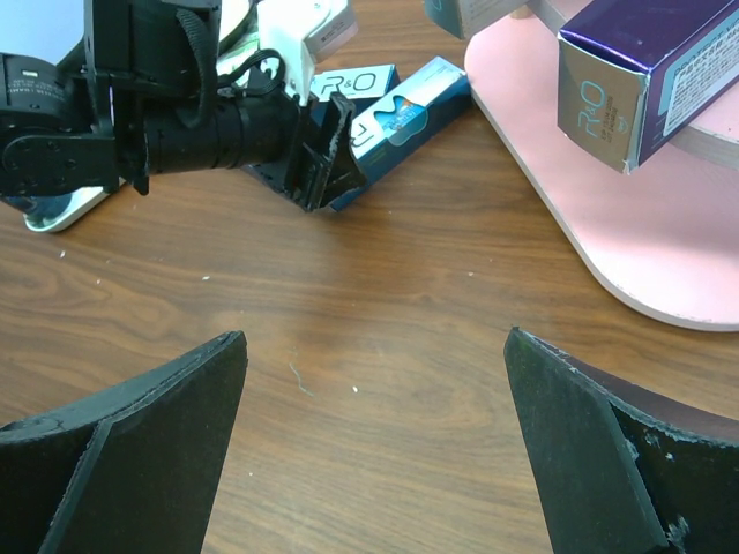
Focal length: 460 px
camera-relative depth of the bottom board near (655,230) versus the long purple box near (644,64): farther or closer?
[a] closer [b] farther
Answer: b
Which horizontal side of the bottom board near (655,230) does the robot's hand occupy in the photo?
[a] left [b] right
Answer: a
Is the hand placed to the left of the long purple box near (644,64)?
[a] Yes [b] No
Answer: a
